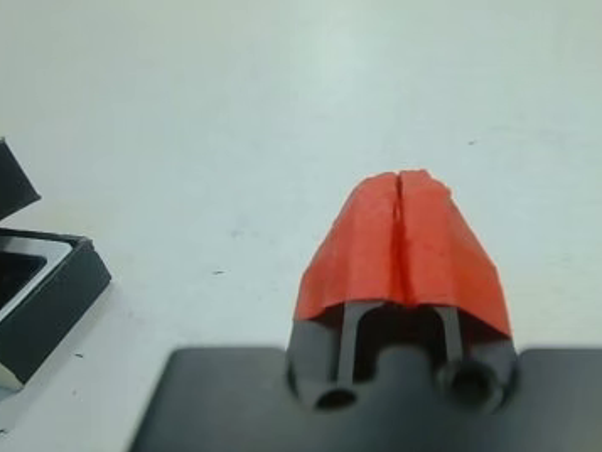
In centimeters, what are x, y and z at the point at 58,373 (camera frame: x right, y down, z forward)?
(-7.4, 4.6, 17.2)

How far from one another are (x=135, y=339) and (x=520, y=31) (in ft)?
1.180

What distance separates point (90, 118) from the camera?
1.091ft

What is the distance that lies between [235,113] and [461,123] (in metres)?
0.135

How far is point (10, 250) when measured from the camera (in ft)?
0.639

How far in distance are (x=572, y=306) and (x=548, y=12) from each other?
1.167 feet

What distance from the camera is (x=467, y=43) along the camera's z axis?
36.9 centimetres

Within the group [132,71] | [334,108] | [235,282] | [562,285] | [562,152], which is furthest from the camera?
[132,71]

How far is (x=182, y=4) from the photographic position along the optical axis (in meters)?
0.549

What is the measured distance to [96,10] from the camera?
1.834 ft

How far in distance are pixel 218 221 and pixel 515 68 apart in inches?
8.95

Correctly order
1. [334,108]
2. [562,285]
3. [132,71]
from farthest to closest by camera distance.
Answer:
[132,71], [334,108], [562,285]

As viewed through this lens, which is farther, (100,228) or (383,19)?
(383,19)

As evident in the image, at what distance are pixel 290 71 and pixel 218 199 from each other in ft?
0.514

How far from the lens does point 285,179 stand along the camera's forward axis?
0.246 m

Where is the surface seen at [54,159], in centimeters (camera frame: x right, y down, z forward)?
(-12.8, -3.5, 29.5)

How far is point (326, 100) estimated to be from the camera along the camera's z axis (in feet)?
1.029

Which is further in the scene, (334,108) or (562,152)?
(334,108)

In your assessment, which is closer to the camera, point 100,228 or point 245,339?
point 245,339

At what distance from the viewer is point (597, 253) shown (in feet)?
0.564

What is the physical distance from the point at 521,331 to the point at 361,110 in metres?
0.181

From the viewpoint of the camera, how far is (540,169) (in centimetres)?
22.2

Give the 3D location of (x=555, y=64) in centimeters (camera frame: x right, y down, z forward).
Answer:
(17.2, -11.0, 31.9)
